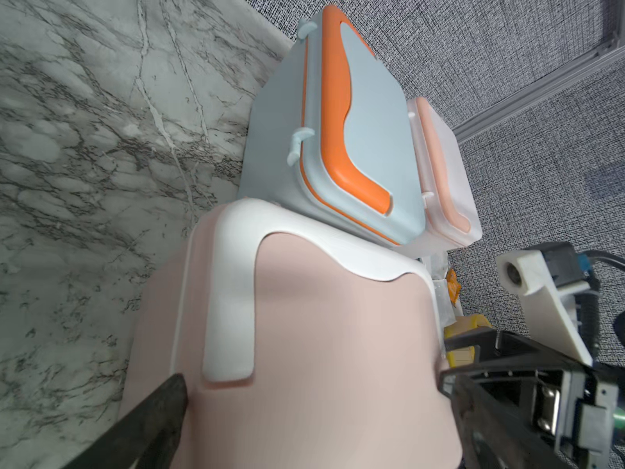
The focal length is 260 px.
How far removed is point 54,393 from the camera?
0.165 meters

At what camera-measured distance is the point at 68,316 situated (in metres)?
0.179

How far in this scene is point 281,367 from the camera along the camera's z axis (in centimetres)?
10.5

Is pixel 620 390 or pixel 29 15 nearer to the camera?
pixel 620 390

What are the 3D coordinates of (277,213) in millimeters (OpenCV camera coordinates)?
(-17, -9, 126)

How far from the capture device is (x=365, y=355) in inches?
5.65

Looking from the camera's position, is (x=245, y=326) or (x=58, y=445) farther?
(x=58, y=445)

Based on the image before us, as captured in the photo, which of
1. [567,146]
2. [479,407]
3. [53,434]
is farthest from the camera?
[567,146]

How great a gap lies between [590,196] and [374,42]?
59.7cm

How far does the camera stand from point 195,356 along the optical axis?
0.091m

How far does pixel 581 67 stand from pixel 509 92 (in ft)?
0.460

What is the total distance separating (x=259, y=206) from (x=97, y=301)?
162 mm

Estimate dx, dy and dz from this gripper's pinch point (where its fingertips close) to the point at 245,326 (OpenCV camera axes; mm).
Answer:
(-26, -19, 5)

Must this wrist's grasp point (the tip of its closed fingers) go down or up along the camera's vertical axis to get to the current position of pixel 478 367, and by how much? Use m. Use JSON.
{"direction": "down", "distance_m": 0.041}

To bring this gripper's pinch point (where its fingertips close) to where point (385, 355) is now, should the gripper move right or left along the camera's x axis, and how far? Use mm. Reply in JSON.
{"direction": "right", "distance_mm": 44}

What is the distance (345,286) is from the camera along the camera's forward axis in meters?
0.147

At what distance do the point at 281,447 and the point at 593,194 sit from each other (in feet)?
2.781

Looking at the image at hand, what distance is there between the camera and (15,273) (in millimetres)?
168

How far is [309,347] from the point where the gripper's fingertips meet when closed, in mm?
24

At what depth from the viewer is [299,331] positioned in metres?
0.116

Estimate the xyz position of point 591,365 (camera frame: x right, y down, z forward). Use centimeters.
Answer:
(18.4, 8.1, 16.9)

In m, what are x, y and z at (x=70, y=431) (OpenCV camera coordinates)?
(-0.154, 0.117, 0.164)

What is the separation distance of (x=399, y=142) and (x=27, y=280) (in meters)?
0.318

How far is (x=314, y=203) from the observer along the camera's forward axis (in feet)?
0.690

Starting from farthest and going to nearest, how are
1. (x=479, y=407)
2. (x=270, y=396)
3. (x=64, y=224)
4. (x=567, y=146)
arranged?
(x=567, y=146) > (x=64, y=224) > (x=270, y=396) > (x=479, y=407)

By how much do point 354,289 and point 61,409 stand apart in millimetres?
199
